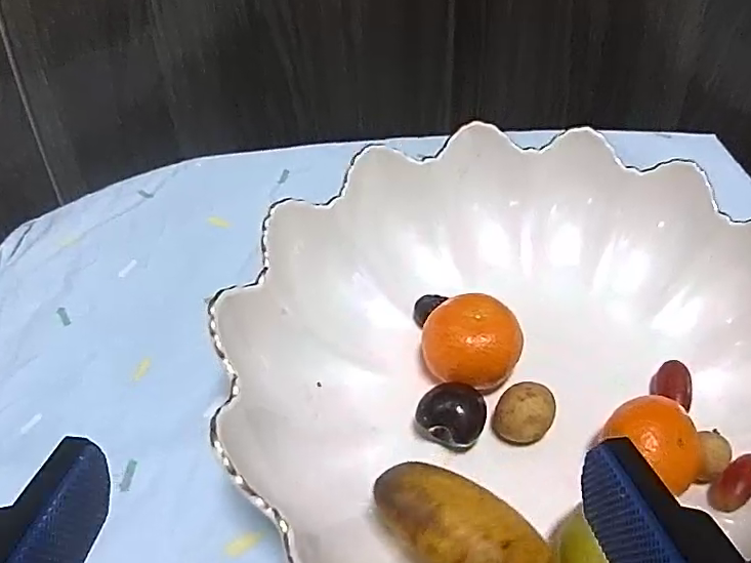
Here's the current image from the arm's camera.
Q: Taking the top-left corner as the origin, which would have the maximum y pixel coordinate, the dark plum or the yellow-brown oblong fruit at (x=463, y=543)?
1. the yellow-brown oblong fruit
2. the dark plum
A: 1
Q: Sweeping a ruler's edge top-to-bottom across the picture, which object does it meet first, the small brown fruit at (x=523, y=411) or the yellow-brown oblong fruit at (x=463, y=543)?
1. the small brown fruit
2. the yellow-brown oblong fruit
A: 1
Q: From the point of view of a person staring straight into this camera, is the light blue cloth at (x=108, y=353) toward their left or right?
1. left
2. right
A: 2
